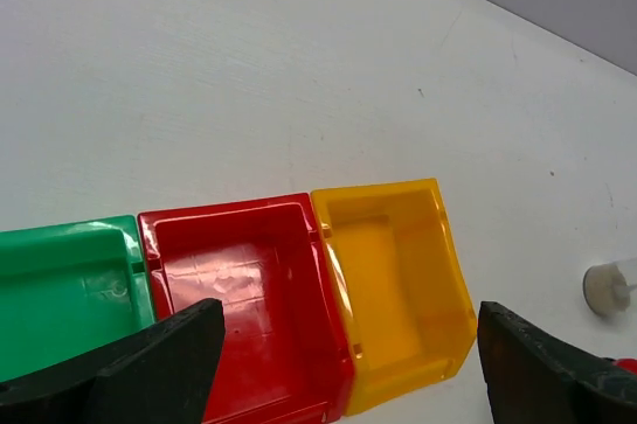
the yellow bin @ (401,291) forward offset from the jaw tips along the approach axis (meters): 0.179
